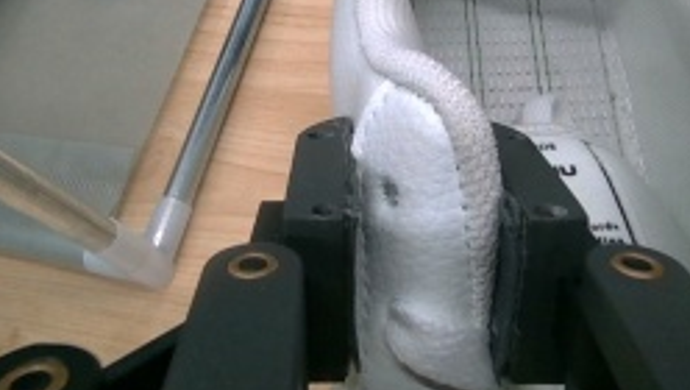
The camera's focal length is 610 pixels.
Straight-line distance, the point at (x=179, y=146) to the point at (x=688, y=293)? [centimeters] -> About 18.8 cm.
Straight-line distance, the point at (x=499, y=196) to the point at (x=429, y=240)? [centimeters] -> About 1.2 cm.
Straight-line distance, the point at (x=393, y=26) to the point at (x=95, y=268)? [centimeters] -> About 14.4 cm.
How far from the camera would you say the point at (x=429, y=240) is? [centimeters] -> About 8.6 cm.
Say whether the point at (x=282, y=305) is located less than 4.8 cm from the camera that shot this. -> No.
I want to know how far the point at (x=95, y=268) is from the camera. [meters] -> About 0.204 m.
